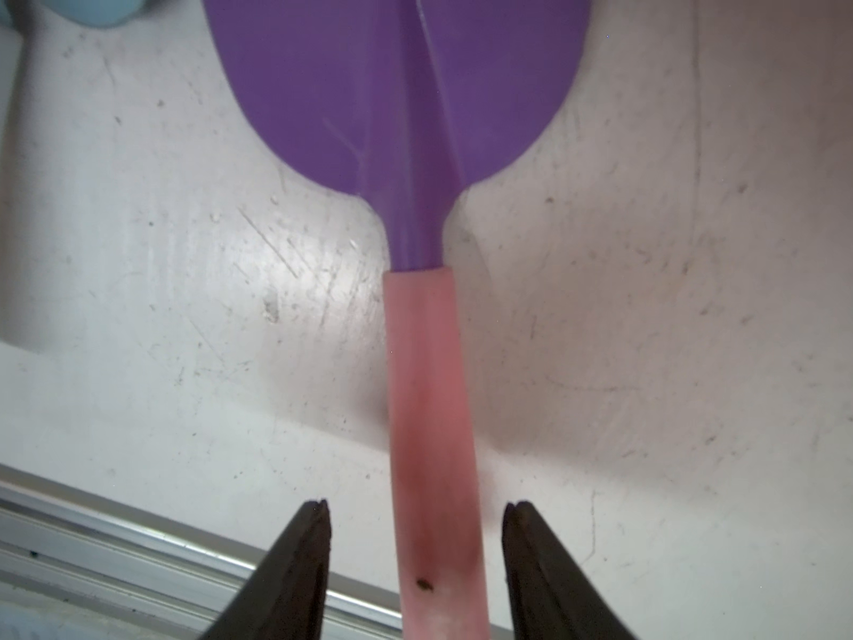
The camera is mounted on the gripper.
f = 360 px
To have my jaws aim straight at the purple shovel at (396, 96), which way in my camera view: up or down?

up

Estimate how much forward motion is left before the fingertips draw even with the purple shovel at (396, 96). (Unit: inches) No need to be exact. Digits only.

1

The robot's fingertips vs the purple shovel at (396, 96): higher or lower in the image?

lower

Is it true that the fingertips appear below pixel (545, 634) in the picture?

no

